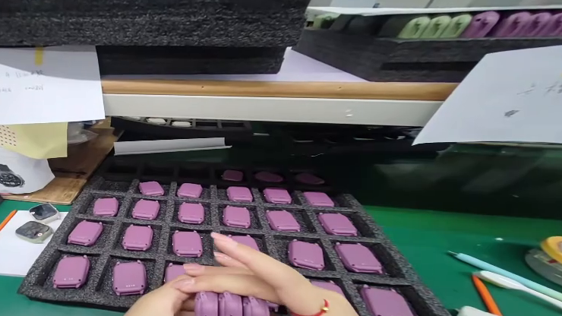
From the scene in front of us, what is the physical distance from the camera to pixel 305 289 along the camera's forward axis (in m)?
0.14

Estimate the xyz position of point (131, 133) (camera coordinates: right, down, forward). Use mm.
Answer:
(-355, -104, 580)

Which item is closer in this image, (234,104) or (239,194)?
(234,104)

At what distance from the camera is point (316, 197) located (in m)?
0.46

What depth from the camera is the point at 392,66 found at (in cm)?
31.0

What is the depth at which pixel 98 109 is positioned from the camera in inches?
8.85

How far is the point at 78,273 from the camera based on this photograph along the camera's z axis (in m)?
0.18

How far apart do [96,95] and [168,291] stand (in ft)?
0.84

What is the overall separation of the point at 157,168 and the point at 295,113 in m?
0.26

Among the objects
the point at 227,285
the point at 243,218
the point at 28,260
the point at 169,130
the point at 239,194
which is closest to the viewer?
the point at 227,285

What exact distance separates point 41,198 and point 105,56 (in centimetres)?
30.3

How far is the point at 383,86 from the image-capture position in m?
0.32

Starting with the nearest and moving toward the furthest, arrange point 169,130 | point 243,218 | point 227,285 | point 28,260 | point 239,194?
point 227,285, point 28,260, point 243,218, point 239,194, point 169,130

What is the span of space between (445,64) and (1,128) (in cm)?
45.9

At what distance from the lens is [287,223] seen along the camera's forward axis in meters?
0.38

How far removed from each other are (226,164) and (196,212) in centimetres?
19.0

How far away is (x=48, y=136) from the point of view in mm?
226

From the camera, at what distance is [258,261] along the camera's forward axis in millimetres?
140

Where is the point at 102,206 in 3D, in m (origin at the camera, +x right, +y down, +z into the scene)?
(-0.244, 0.084, 0.294)

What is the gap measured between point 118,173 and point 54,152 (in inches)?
6.02

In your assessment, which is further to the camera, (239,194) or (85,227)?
(239,194)

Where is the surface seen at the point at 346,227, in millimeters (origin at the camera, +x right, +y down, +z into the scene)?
(86, 129, 408)

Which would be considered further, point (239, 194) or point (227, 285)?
point (239, 194)
